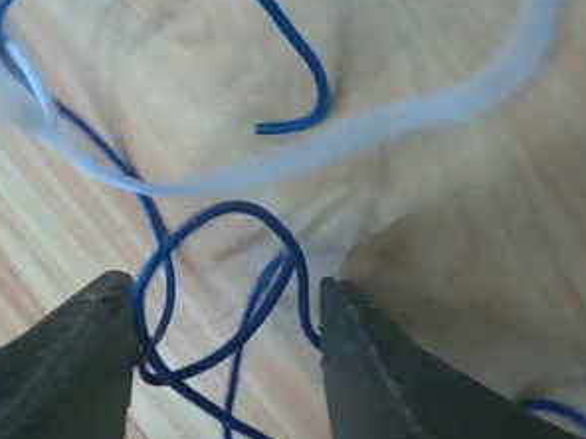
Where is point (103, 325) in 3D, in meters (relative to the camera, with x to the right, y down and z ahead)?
(-0.025, 0.014, 0.114)

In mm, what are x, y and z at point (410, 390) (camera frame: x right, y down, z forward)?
(12, 18, 91)

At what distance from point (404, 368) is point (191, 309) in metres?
0.086

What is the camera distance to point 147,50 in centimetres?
14.7

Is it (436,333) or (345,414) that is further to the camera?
(436,333)

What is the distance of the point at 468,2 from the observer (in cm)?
11.2

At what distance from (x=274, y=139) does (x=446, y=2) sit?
0.040m

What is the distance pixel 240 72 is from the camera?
138mm

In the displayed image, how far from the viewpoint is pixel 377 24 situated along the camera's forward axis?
120 mm

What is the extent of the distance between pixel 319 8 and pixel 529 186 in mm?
40

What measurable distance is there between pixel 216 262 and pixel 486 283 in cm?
5.5

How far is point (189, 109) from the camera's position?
149mm

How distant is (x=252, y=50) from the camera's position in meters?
0.135

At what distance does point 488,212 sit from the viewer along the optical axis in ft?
0.413

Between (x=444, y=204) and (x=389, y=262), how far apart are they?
1.6 centimetres

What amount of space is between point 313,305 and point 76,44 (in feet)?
0.215

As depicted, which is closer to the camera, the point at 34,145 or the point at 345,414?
the point at 345,414

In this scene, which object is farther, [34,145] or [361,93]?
[34,145]

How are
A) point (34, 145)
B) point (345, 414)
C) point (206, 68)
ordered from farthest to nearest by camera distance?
point (34, 145), point (206, 68), point (345, 414)

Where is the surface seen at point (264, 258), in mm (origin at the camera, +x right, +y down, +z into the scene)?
(-5, 7, 157)

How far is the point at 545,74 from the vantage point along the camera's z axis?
111 mm

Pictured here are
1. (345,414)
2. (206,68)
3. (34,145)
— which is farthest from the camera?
(34,145)

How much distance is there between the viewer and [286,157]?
0.142 meters
